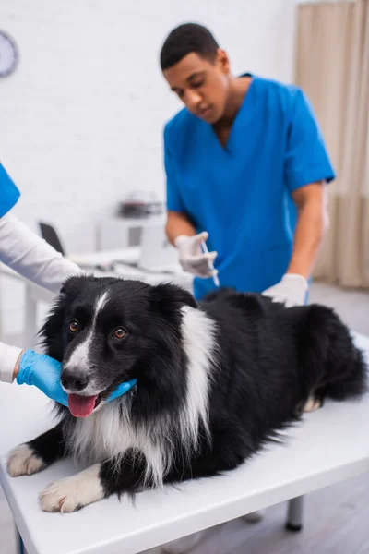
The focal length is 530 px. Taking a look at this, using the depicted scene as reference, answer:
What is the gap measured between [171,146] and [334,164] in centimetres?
442

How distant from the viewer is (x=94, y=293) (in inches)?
46.6

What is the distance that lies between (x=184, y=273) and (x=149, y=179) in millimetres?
2773

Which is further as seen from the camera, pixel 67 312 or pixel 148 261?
pixel 148 261

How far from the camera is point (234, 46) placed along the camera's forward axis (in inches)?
238

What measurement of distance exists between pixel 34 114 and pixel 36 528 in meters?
4.31

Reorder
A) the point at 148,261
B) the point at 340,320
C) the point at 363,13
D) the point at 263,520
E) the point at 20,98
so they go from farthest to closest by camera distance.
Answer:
the point at 363,13, the point at 20,98, the point at 148,261, the point at 263,520, the point at 340,320

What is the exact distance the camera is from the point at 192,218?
221cm

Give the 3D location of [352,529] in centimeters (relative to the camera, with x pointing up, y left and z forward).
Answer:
(-101, -67, 214)

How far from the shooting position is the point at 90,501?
1054mm

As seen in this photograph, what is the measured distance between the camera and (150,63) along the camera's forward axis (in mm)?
5367

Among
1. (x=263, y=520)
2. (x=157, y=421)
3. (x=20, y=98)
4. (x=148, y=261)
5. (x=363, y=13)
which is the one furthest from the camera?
(x=363, y=13)

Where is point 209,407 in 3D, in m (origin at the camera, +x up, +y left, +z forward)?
(-0.31, -0.06, 1.26)

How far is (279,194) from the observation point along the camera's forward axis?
195cm

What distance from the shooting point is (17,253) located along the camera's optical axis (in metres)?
1.48

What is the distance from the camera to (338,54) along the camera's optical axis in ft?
19.2

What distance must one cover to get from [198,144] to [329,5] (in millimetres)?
4732

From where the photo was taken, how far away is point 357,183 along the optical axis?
586 cm

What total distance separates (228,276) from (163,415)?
925 millimetres

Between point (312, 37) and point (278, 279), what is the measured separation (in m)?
5.02

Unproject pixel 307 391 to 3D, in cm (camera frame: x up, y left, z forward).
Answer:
(-33, -36, 154)

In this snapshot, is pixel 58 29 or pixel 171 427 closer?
pixel 171 427

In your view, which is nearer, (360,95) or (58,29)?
(58,29)
